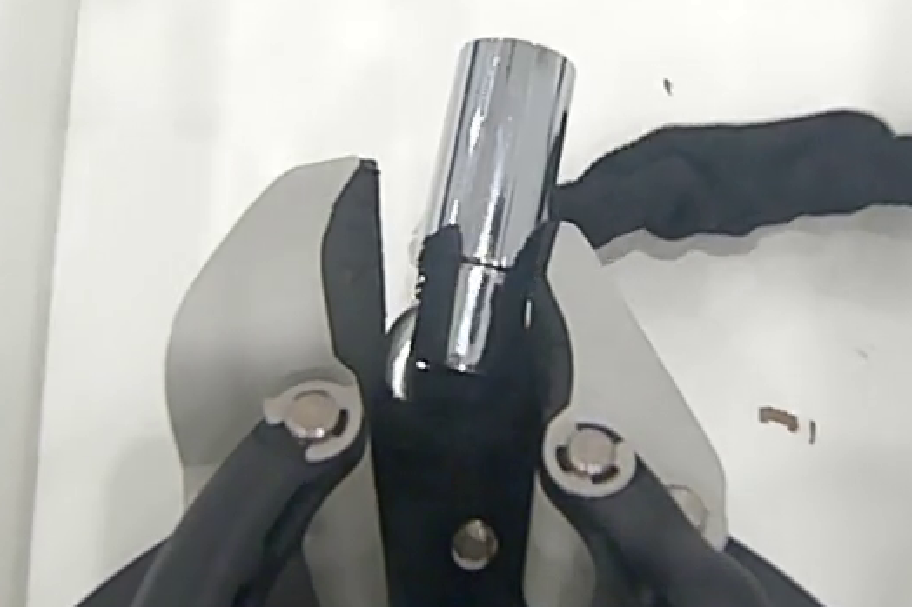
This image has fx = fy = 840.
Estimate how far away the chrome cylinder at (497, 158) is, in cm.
12.6
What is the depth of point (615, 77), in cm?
18.9
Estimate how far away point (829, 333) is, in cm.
17.1
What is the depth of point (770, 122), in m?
0.177
